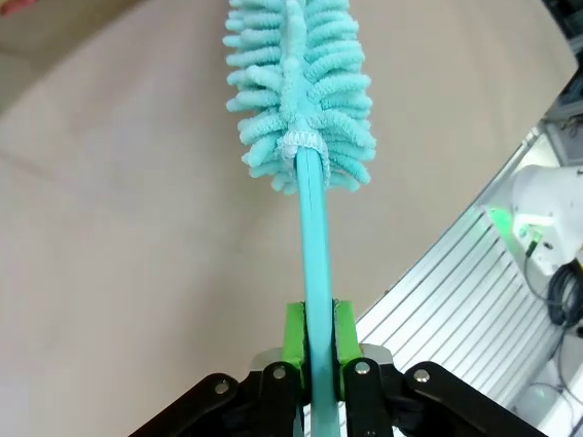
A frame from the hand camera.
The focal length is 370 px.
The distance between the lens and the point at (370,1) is 39 cm.
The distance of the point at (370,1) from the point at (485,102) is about 20 cm.
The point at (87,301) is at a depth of 32 cm.
